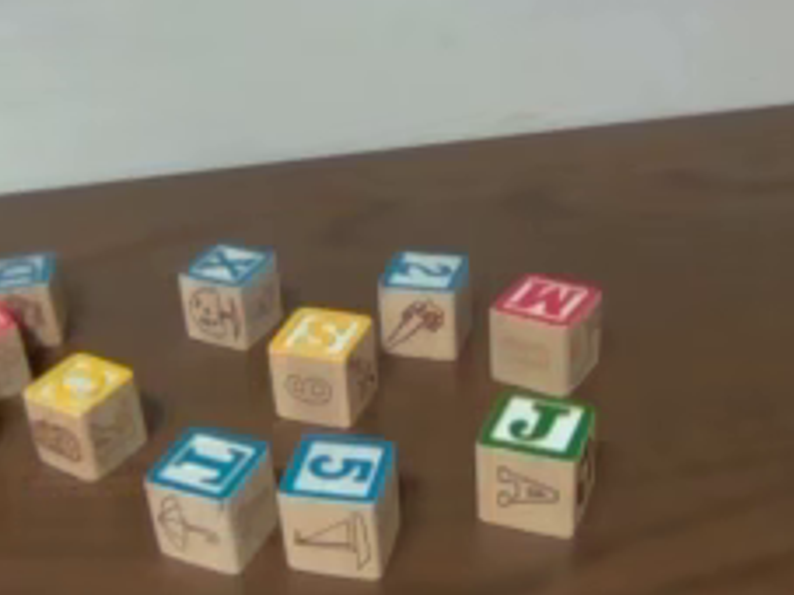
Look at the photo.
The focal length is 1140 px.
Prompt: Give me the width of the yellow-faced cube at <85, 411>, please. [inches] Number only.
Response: 1.6

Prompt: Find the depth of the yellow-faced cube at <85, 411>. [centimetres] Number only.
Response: 38.5

